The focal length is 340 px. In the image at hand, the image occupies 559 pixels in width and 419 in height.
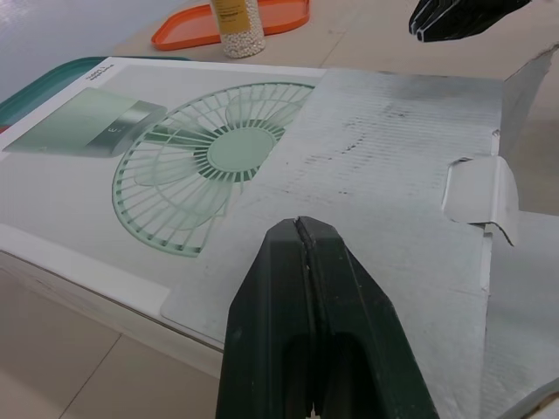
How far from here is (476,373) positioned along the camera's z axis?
0.07 m

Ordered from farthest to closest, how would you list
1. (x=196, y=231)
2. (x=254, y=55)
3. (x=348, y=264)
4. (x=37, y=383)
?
(x=254, y=55) > (x=37, y=383) > (x=196, y=231) > (x=348, y=264)

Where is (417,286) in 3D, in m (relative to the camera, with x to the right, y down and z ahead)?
(0.037, 0.020, 0.091)

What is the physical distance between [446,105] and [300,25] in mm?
401

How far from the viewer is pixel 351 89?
6.33 inches

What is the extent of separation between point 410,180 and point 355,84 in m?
0.07

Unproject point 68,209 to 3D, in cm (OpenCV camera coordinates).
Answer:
(-8.8, 0.0, 14.3)

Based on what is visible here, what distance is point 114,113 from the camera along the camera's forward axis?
0.19 metres

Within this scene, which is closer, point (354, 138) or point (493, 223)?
point (493, 223)

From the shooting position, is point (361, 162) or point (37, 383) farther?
point (37, 383)

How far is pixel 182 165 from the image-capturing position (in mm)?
151

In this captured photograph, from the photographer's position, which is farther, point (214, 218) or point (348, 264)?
point (214, 218)

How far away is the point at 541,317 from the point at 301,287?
0.491 feet

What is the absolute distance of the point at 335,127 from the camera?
0.472ft

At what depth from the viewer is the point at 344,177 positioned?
124 mm

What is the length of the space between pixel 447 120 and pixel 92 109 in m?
0.19

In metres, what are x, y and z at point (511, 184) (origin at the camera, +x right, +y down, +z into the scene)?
(0.077, -0.008, 0.113)

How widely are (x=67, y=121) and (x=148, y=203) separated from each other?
0.10m

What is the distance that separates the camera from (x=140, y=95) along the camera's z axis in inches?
7.89

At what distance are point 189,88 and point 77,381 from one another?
16.9 cm

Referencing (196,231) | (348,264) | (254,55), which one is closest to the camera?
(348,264)

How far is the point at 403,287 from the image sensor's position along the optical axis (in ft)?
0.30

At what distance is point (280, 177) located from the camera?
0.421 feet
